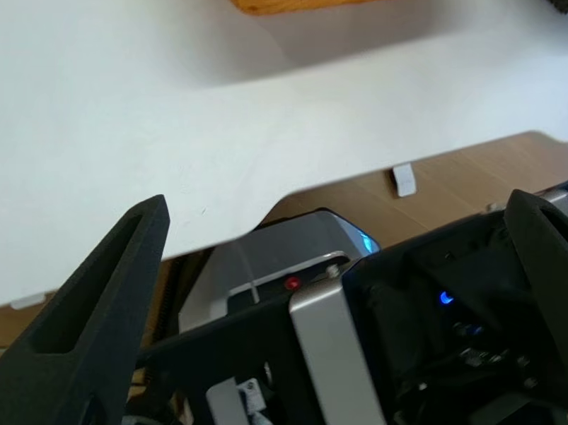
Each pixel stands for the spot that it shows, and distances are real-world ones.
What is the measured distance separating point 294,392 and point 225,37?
30.6cm

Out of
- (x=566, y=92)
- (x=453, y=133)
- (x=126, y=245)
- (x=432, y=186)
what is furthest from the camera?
(x=432, y=186)

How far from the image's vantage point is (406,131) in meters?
0.455

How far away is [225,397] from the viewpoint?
0.359m

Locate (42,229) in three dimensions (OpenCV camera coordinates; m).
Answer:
(-0.169, 0.012, 0.328)

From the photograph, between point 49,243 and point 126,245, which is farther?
point 49,243

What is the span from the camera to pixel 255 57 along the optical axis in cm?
40.3

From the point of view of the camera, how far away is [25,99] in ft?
1.097

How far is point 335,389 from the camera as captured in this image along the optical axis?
38.6 cm

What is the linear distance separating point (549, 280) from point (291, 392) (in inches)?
12.41

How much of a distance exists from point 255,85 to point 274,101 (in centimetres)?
2.0

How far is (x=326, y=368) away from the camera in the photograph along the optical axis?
1.260 feet

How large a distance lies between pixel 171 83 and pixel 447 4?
12.58 inches

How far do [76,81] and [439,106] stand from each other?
1.121 ft

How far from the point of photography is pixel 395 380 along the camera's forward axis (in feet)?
1.351

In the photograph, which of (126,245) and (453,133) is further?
(453,133)

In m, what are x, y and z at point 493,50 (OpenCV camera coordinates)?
(0.240, -0.186, 0.514)

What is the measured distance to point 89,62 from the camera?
353 millimetres

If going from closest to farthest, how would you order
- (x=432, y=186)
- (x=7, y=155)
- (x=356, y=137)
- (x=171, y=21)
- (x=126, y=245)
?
(x=126, y=245) < (x=7, y=155) < (x=171, y=21) < (x=356, y=137) < (x=432, y=186)

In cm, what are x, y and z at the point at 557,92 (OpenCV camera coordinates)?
(33.8, -14.9, 54.8)

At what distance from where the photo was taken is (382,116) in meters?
0.446

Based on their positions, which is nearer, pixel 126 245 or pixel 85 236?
pixel 126 245

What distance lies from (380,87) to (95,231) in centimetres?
29.1
